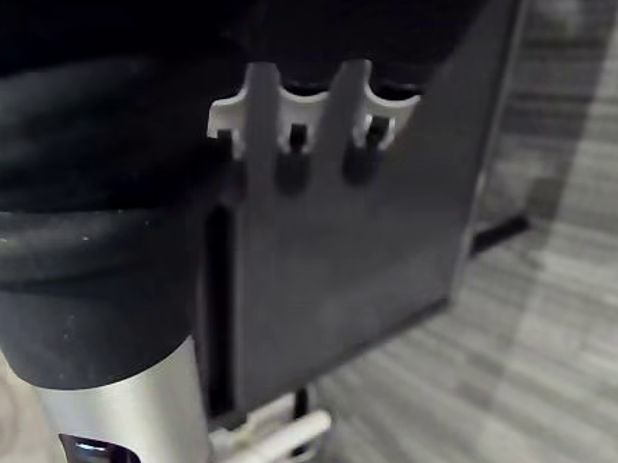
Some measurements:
Input: closer to camera: the spot at (315, 427) or the spot at (396, 39)?
Output: The spot at (396, 39)
Input: What depth would a depth sensor at the camera report for the spot at (447, 41), in cm?
Output: 8.6 centimetres
Input: Find the distance between the spot at (398, 49) and the camera. Answer in cm.
Output: 8.1 centimetres
Input: Does the spot at (592, 395) lie farther from the camera than the spot at (328, 395)? (yes/no)
Output: No
Input: Please verify whether the lens is less than 60 centimetres from the spot at (508, 403). (yes/no)
Output: No
Input: Not the pixel distance, the real one: how far is the spot at (508, 403) from the spot at (328, 395), in cm?
Output: 50.9 centimetres
